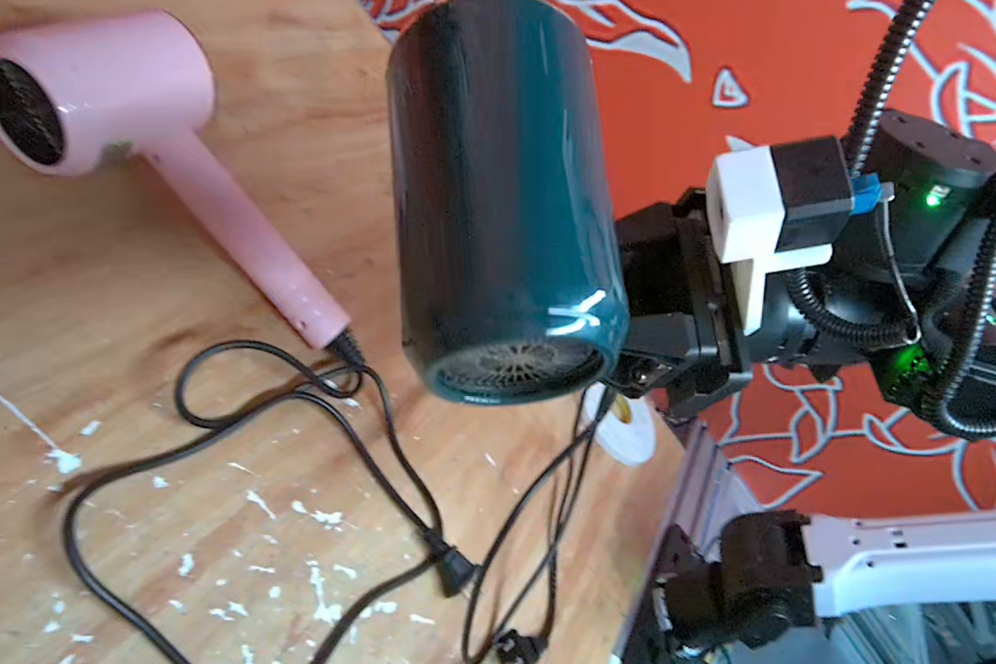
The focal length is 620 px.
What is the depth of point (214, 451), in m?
0.37
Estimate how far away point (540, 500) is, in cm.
54.6
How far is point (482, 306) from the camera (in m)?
0.18
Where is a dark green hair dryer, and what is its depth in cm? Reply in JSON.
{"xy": [513, 294], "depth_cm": 17.8}
